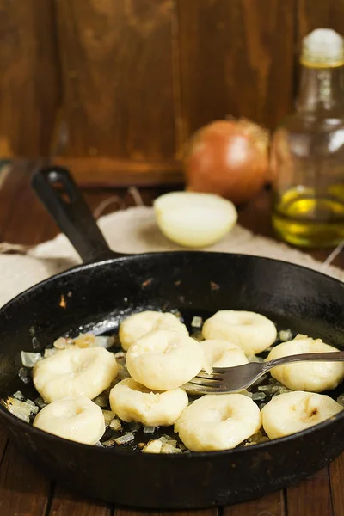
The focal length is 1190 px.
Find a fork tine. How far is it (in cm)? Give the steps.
Position in the image: (204, 382)
Endpoints: (187, 382), (220, 381)
Apparent size = √((220 − 187)² + (382 − 381)²) = 33 px
True size ≈ 2.3 cm
Depth = focal length × true size / apparent size = 1190 × 2.3 / 33 = 82.9 cm
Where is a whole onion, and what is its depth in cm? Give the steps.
Position in the image: (228, 159)
Endpoints: (186, 175), (267, 144)
Apparent size = √((267 − 186)² + (175 − 144)²) = 87 px
True size ≈ 8.1 cm
Depth = focal length × true size / apparent size = 1190 × 8.1 / 87 = 110.8 cm
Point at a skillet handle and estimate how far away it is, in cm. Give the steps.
Position in the image: (70, 212)
Endpoints: (41, 168), (101, 259)
Apparent size = √((101 − 41)² + (259 − 168)²) = 109 px
True size ≈ 9.0 cm
Depth = focal length × true size / apparent size = 1190 × 9.0 / 109 = 98.3 cm
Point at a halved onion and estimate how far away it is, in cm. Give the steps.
Position in the image: (194, 218)
Endpoints: (155, 214), (236, 221)
Apparent size = √((236 − 155)² + (221 − 214)²) = 81 px
True size ≈ 7.1 cm
Depth = focal length × true size / apparent size = 1190 × 7.1 / 81 = 104.3 cm
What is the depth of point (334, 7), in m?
1.116
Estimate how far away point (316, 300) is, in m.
0.914
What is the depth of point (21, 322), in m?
0.899
